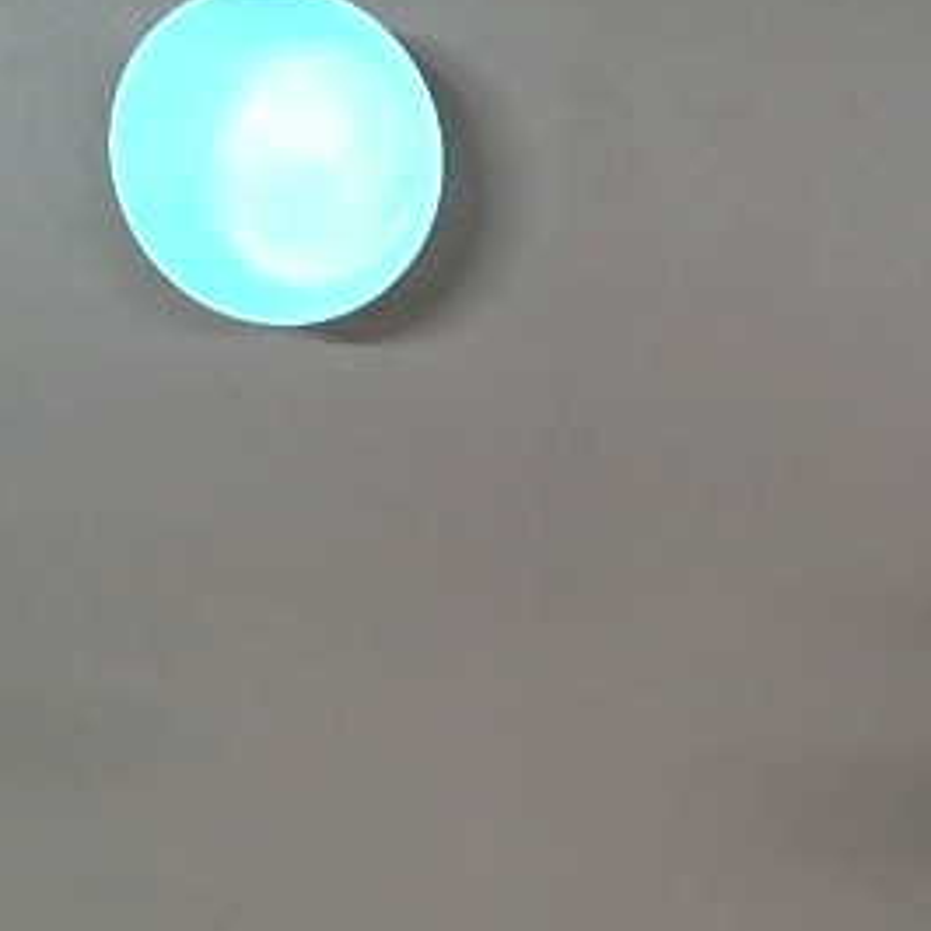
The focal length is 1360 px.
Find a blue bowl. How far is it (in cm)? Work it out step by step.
Pixel: (274, 155)
Edge pixels: (110, 154), (446, 154)
Span in the image = 446 - 110 = 336 px
Real span ~ 12.1 cm
Distance from the camera = focal length * real span / span in the image = 1360 * 12.1 / 336 = 49.0 cm
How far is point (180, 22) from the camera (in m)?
0.483
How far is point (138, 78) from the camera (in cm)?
48.8
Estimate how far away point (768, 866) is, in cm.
58.5
